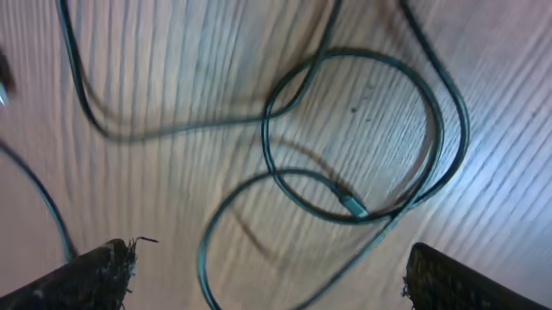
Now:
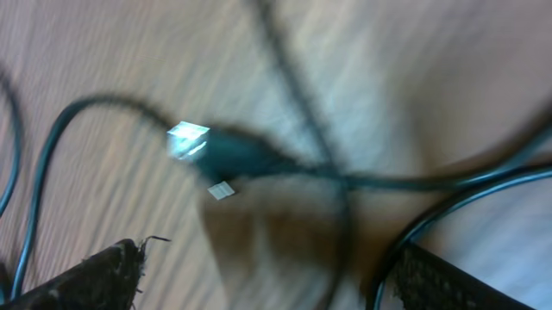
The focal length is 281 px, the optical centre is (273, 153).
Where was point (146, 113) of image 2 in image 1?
out of view
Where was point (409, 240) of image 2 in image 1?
on the gripper
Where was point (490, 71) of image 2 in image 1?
out of view
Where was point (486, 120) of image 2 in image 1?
out of view
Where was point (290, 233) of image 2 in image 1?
out of view
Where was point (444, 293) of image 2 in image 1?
on the gripper
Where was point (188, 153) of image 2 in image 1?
out of view
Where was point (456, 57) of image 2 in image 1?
out of view
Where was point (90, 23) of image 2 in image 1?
out of view
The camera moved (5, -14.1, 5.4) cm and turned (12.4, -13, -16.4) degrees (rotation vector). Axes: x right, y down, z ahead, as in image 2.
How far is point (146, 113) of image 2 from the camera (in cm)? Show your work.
In image 1: out of view, so can't triangulate
Depth by eye: about 13.3 cm
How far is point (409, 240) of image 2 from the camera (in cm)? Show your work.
In image 1: it moves with the camera, so can't triangulate
Depth by eye: about 9.9 cm
